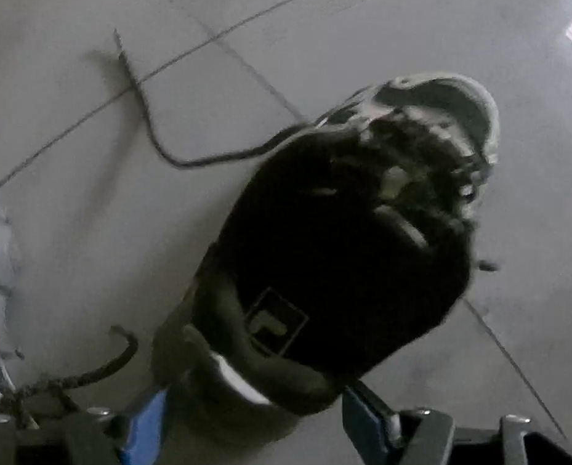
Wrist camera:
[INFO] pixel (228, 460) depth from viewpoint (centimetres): 22.0
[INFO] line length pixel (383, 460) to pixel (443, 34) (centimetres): 34.1
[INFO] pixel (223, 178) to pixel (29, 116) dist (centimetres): 13.9
